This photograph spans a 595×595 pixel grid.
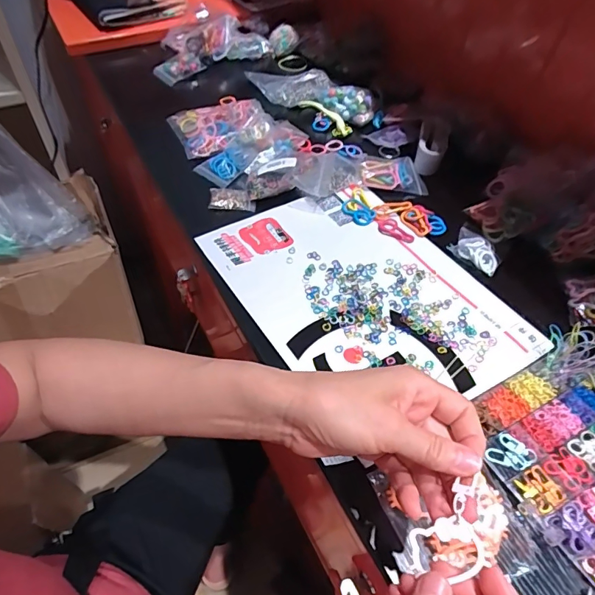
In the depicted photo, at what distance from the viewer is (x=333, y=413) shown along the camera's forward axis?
9.83 inches

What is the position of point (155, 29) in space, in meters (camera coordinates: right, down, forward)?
(-0.271, -0.491, 0.865)

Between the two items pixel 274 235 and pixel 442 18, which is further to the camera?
pixel 442 18

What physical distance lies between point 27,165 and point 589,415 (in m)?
0.959

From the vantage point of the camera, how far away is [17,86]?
863mm

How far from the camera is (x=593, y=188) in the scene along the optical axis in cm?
54.8

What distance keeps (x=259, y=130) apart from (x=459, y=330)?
1.306ft

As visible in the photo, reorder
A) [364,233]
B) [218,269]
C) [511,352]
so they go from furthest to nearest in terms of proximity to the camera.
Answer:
[364,233] → [218,269] → [511,352]

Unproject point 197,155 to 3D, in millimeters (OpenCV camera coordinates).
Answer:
(-143, -195, 630)

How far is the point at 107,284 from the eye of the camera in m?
0.882

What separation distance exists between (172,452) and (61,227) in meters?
0.493

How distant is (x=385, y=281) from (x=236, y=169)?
26.0cm

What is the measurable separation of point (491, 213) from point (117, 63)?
0.732 meters

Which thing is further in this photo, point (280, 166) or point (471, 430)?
point (280, 166)

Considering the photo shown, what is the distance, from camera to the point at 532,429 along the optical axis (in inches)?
15.02

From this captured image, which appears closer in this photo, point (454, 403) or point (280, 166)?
point (454, 403)

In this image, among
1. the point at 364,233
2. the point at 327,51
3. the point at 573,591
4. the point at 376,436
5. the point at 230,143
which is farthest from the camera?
the point at 327,51

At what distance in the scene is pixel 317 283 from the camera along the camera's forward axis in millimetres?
485

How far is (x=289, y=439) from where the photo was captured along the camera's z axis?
272 mm

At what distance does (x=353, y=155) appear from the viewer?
64.7cm

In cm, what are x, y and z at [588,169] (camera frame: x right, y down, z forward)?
(33.9, -14.4, 56.2)

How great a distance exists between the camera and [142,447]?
3.535 ft

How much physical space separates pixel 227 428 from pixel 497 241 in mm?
407
